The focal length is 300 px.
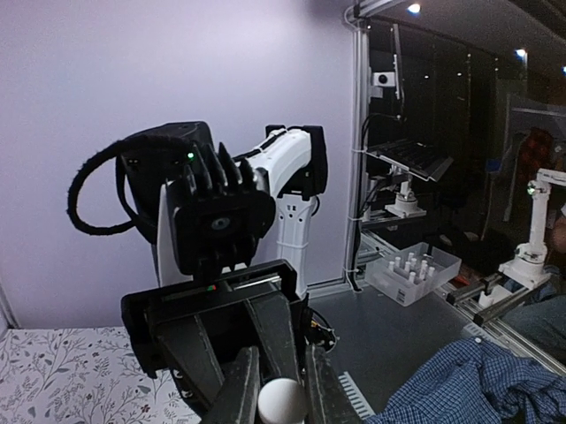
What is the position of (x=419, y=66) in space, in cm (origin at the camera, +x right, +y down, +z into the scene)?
(196.4, -199.3, 362.9)

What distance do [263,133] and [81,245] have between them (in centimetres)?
51.9

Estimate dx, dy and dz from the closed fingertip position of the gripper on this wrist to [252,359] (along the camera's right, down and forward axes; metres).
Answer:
(-0.009, -0.005, -0.009)

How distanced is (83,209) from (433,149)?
1044 mm

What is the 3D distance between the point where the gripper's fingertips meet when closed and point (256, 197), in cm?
5.7

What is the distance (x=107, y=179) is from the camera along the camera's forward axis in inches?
23.69

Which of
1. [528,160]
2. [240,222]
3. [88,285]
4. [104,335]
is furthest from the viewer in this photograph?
[528,160]

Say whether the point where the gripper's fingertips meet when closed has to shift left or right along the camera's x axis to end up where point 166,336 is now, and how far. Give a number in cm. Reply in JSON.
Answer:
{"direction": "left", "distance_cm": 5.2}

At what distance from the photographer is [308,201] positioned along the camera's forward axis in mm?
500

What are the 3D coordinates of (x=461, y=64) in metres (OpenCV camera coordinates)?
(2.561, -2.026, 3.417)

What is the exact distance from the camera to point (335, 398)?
6.6cm

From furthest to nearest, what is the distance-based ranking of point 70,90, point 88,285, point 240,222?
point 88,285 > point 70,90 > point 240,222

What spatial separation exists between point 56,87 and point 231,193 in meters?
0.69

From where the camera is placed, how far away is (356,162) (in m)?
0.75

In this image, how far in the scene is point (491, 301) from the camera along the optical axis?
0.67m

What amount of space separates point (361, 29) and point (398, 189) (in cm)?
87.9

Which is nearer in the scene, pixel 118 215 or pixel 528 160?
pixel 118 215

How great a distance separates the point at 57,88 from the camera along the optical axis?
508mm

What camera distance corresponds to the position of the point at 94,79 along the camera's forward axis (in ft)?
1.74

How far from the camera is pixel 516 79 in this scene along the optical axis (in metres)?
2.60

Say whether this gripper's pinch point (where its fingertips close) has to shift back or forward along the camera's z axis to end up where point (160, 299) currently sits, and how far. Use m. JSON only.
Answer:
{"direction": "forward", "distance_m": 0.047}

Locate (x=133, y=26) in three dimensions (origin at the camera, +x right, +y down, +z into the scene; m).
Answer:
(-0.318, -0.393, 0.521)

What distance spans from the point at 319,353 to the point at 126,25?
70.8 centimetres

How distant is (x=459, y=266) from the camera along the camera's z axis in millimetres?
840

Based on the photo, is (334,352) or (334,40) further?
(334,40)

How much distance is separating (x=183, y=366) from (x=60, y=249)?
0.70 metres

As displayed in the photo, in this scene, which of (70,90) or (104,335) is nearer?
(70,90)
